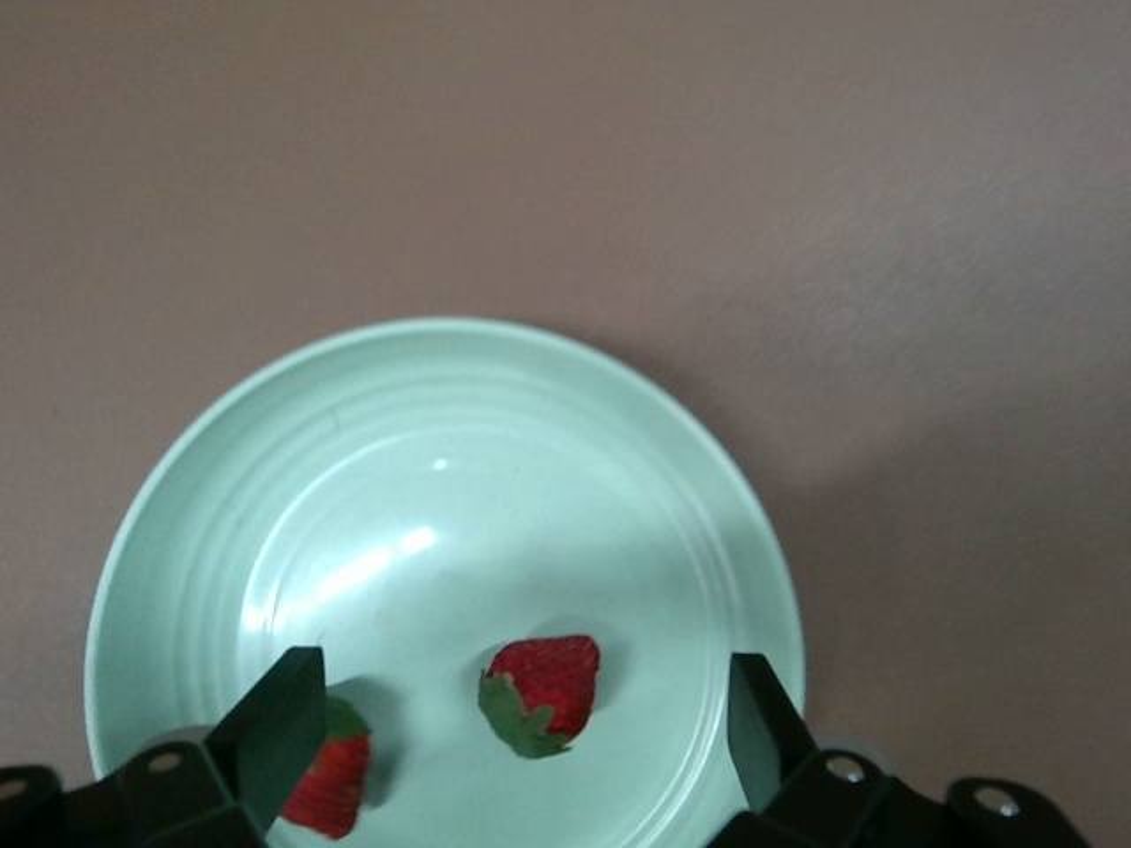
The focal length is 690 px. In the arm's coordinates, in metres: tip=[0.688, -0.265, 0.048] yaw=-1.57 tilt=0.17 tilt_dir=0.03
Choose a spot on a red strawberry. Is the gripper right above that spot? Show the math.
Red strawberry: at (539, 681)
Where the gripper would land: (534, 666)
Gap right in the picture ≈ 0.002 m
Gap up in the picture ≈ -0.003 m
Picture right, in the arm's axes = (cos(yaw), sin(yaw)) = (cos(-1.57), sin(-1.57)) = (0.001, -1.000)
Picture up, in the arm's axes = (-sin(yaw), cos(yaw)) = (1.000, 0.001)
Move = gap right · picture right + gap up · picture up = 0.002 · (0.001, -1.000) + (-0.003) · (1.000, 0.001) = (-0.003, -0.002) m
Target = tip + move = (0.688, -0.265) + (-0.003, -0.002) = (0.685, -0.267) m
Distance to move = √((-0.003)² + (-0.002)²) = 0.004 m
Lined up (within 0.02 m)? 0.004 < 0.02, so yes
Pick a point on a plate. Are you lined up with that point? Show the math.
Plate: at (421, 493)
Where the gripper would land: (534, 666)
Gap right in the picture ≈ -0.036 m
Gap up in the picture ≈ 0.047 m
Picture right, in the arm's axes = (cos(yaw), sin(yaw)) = (cos(-1.57), sin(-1.57)) = (0.001, -1.000)
Picture up, in the arm's axes = (-sin(yaw), cos(yaw)) = (1.000, 0.001)
Move = gap right · picture right + gap up · picture up = -0.036 · (0.001, -1.000) + 0.047 · (1.000, 0.001) = (0.047, 0.036) m
Target = tip + move = (0.688, -0.265) + (0.047, 0.036) = (0.735, -0.229) m
Distance to move = √(0.047² + 0.036²) = 0.059 m
Lined up (within 0.02 m)? 0.059 ≥ 0.02, so no
